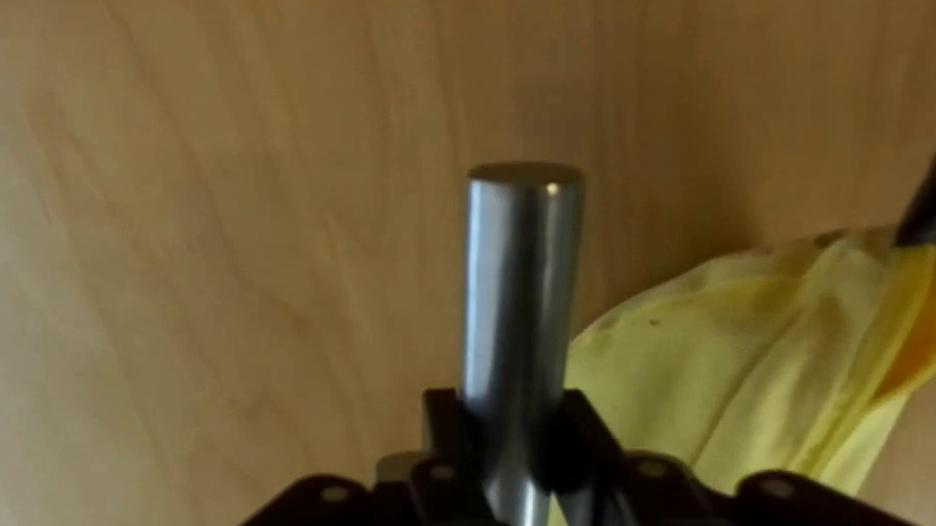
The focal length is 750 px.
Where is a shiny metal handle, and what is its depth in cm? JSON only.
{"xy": [526, 193], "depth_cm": 13.5}
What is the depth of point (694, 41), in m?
0.188
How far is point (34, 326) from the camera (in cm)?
25.9
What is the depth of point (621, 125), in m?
0.200
